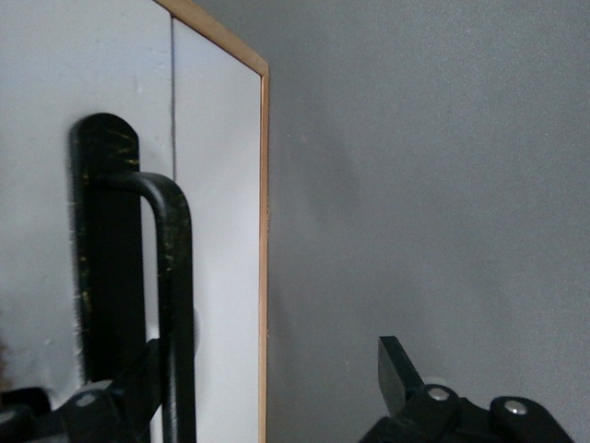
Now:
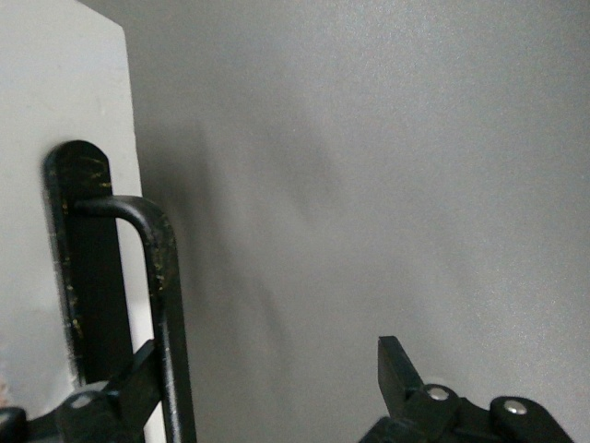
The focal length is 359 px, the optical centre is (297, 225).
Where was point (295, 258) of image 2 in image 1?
[517, 284]
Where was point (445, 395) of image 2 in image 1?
on the gripper
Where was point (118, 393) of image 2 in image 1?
on the gripper
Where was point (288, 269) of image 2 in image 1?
[504, 296]
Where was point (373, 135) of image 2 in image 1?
out of view
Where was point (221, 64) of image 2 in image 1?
[457, 52]
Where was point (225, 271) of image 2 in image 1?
[421, 290]
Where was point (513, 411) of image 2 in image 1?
on the gripper
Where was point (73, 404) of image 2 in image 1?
on the gripper
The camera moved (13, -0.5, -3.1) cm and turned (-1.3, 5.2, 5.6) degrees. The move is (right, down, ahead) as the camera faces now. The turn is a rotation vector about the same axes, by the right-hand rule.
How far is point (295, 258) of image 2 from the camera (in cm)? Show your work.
In image 1: (517, 284)
Lens distortion: small
With the camera's turn undone = (517, 284) rotated by (1.3, -5.2, -5.6) degrees = (478, 254)
Parallax in x = 478 - 295 = 183 px
Pixels from centre = 478 - 297 = 181 px
Depth = (focal length × move right - pixels from centre × move ahead) / parallax = (359 × 13 - 181 × (-3.1)) / 183 = (4667 - (-561.1)) / 183 = 5228.1 / 183 = 28.6 cm
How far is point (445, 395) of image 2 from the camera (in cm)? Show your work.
In image 1: it moves with the camera, so can't triangulate
Estimated depth ≈ 10.3 cm
